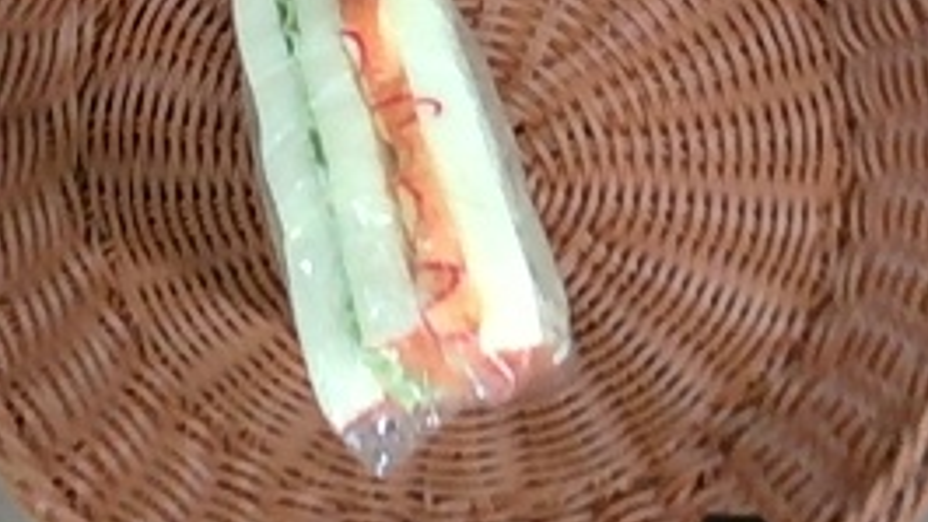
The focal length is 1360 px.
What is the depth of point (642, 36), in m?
0.370
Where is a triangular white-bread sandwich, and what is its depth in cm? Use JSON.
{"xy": [418, 261], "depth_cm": 28.2}
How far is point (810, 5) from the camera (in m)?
0.374
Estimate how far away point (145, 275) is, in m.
0.395
